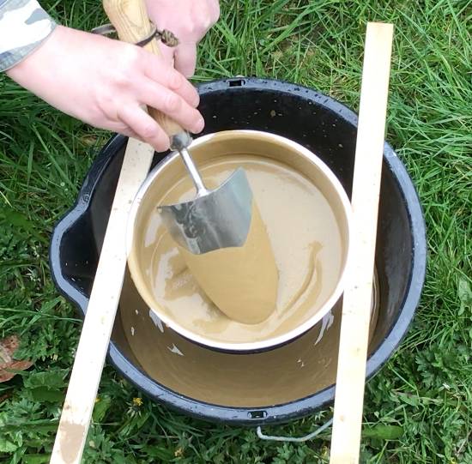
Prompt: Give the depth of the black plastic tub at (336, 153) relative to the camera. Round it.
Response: 0.95m

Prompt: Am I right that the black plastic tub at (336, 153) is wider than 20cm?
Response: yes

